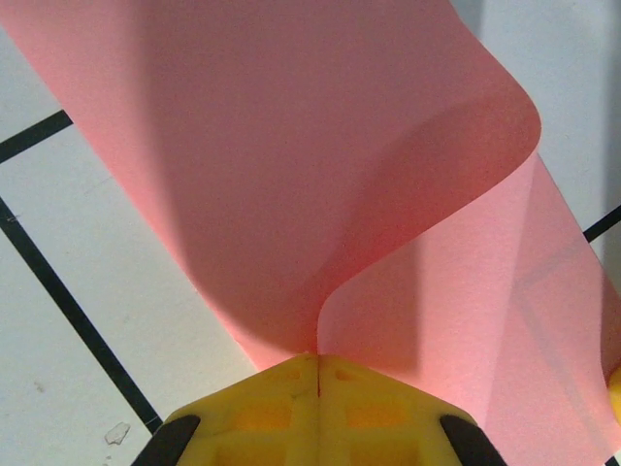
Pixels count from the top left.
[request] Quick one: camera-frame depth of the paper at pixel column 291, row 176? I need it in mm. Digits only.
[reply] 98
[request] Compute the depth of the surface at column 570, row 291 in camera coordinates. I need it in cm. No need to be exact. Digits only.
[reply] 11
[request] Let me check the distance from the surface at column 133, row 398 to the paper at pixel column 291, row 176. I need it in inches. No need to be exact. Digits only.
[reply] 3
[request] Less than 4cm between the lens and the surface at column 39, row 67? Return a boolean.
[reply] False
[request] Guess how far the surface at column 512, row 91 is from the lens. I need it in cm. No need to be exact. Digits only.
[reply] 11
